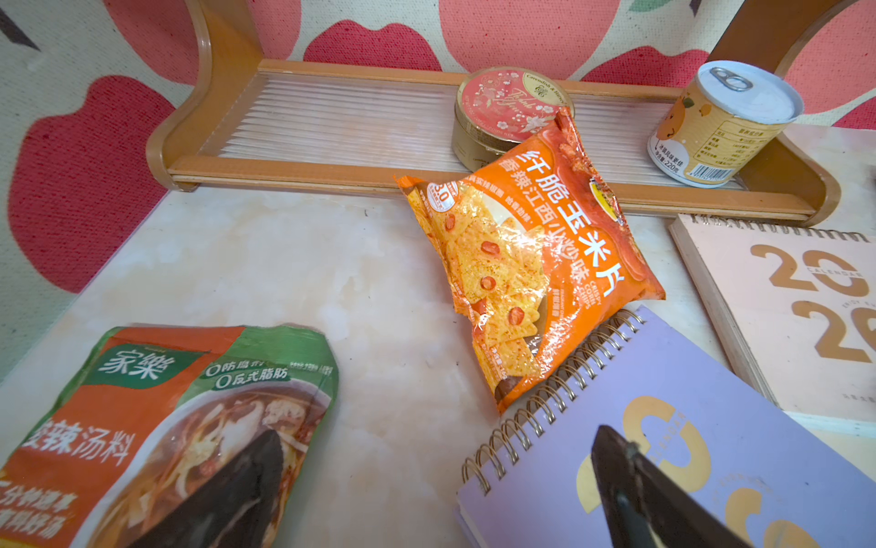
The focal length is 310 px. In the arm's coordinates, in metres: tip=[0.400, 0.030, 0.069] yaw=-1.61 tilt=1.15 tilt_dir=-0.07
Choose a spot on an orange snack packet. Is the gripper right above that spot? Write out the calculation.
Orange snack packet: at (524, 227)
Spot straight below the gripper: (426, 470)
Offset right in the image ≈ 0.048 m
Offset up in the image ≈ 0.094 m
Image right, in the arm's axes = (cos(yaw), sin(yaw)) = (cos(-1.61), sin(-1.61)) = (-0.039, -0.999)
Image up, in the arm's axes = (-sin(yaw), cos(yaw)) = (0.999, -0.039)
Move = offset right × image right + offset up × image up = 0.048 × (-0.039, -0.999) + 0.094 × (0.999, -0.039) = (0.092, -0.052) m
Goal = tip + move = (0.400, 0.030) + (0.092, -0.052) = (0.492, -0.022) m
Distance to move = √(0.092² + (-0.052)²) = 0.106 m
Lined up (within 0.02 m)? 0.106 ≥ 0.02, so no
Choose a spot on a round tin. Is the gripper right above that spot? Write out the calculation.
Round tin: at (737, 105)
Spot straight below the gripper: (426, 470)
Offset right in the image ≈ 0.225 m
Offset up in the image ≈ 0.206 m
Image right, in the arm's axes = (cos(yaw), sin(yaw)) = (cos(-1.61), sin(-1.61)) = (-0.039, -0.999)
Image up, in the arm's axes = (-sin(yaw), cos(yaw)) = (0.999, -0.039)
Move = offset right × image right + offset up × image up = 0.225 × (-0.039, -0.999) + 0.206 × (0.999, -0.039) = (0.197, -0.233) m
Goal = tip + move = (0.400, 0.030) + (0.197, -0.233) = (0.597, -0.203) m
Distance to move = √(0.197² + (-0.233)²) = 0.305 m
Lined up (within 0.02 m)? 0.305 ≥ 0.02, so no
